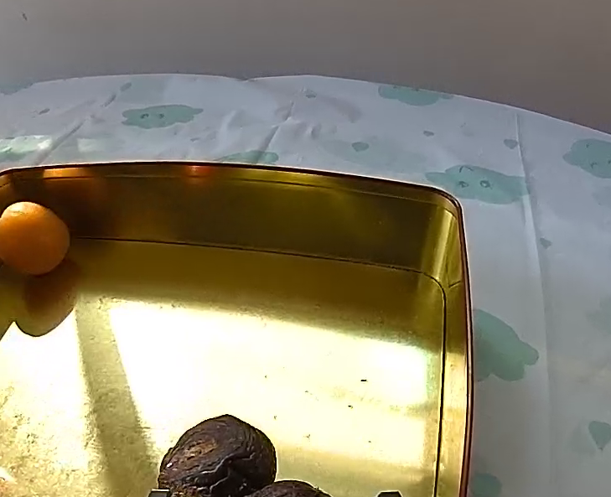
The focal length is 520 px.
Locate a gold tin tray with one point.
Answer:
(445, 324)

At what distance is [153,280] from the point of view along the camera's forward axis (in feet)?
0.791

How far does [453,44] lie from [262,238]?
36.7cm

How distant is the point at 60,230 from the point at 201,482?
0.172 meters

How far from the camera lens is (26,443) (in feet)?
0.562

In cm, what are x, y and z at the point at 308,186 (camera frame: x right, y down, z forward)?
(0.2, -2.7, 22.4)

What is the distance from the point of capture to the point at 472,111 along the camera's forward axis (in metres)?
0.385

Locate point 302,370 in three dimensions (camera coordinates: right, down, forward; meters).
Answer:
(-0.001, 0.048, 0.199)

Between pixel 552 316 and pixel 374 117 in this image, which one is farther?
pixel 374 117

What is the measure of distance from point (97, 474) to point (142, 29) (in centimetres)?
55.6

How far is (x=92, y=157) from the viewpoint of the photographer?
0.350m

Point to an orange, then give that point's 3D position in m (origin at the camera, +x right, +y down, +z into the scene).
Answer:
[32, 236], at (-0.138, -0.012, 0.239)

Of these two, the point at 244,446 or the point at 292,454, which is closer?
the point at 244,446

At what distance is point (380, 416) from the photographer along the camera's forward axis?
0.597 ft

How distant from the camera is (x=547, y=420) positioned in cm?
17.9

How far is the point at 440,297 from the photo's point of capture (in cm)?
22.9

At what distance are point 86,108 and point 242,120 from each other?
0.155 m

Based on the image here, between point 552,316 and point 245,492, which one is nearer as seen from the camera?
point 245,492

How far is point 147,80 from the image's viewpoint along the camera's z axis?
1.474 feet
